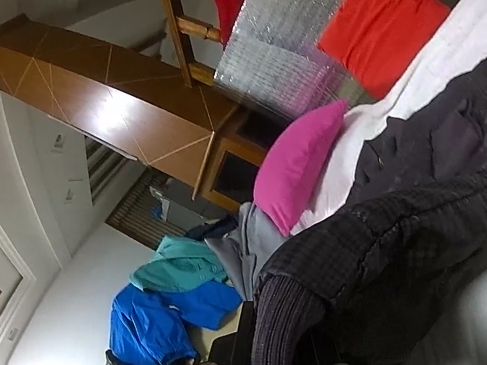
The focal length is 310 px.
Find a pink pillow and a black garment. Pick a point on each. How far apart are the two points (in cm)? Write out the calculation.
Pink pillow: at (289, 171), depth ≈ 80.5 cm
Black garment: at (428, 225), depth ≈ 14.5 cm
Gap across the image ≈ 15.0 cm
Depth gap = 80.5 - 14.5 = 66.0 cm
Total distance = √(gap across the image² + depth gap²) = √(15.0² + 66.0²) = 67.7 cm
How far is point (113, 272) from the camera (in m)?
3.807
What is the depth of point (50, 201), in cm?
294.7
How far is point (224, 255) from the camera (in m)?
1.104
